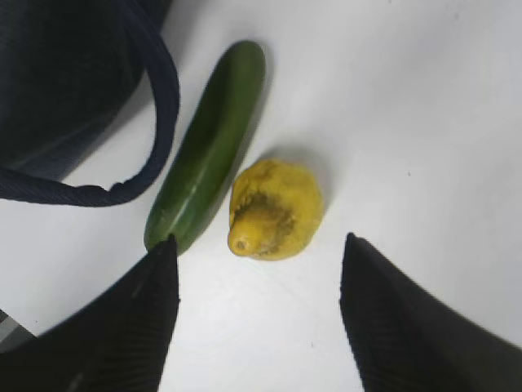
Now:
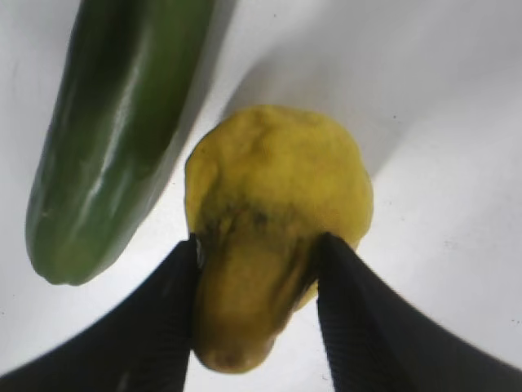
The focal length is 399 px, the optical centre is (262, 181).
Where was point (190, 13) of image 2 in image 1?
[240, 119]
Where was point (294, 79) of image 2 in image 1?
[287, 153]
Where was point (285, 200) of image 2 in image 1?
[278, 190]
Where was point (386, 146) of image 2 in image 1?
[335, 187]
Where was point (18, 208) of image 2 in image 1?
[133, 225]
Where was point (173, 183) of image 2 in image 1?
[222, 209]
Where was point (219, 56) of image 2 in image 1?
[250, 142]
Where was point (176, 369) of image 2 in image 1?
on the gripper
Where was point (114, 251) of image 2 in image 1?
[190, 237]
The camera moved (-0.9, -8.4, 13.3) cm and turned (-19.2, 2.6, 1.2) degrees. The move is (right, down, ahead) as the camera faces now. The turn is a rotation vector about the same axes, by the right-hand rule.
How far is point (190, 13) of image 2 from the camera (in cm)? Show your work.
Match in image 1: (240, 119)
Lens distortion: small
Without the rotation = (240, 119) rotated by (19.2, -2.6, -1.2) degrees = (215, -31)
Shift in y = -31 - 13 = -44 px
Pixels from centre = -31 - 181 = -212 px
Depth = (focal length × move down - pixels from centre × move ahead) / shift = (399 × (-8.4) - (-212) × 13.3) / (-44) = (-3351.6 - (-2819.6)) / (-44) = -532 / (-44) = 12.1 cm
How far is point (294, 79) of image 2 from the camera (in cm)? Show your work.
Match in image 1: (287, 153)
Lens distortion: small
Without the rotation = (287, 153) rotated by (19.2, -2.6, -1.2) degrees = (268, 10)
Shift in y = 10 - 79 = -69 px
Pixels from centre = 10 - 181 = -171 px
Depth = (focal length × move down - pixels from centre × move ahead) / shift = (399 × (-8.4) - (-171) × 13.3) / (-69) = (-3351.6 - (-2274.3)) / (-69) = -1077.3 / (-69) = 15.6 cm
